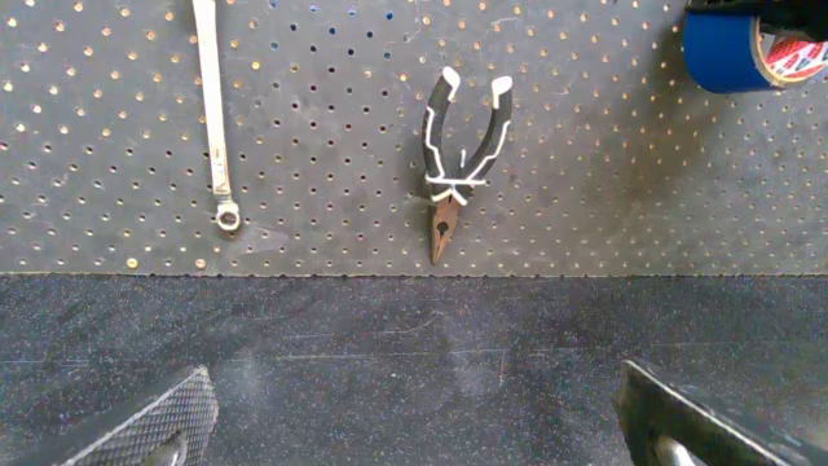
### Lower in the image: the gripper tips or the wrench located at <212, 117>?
The gripper tips.

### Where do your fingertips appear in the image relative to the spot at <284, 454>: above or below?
Above.

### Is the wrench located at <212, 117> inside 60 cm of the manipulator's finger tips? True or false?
True.

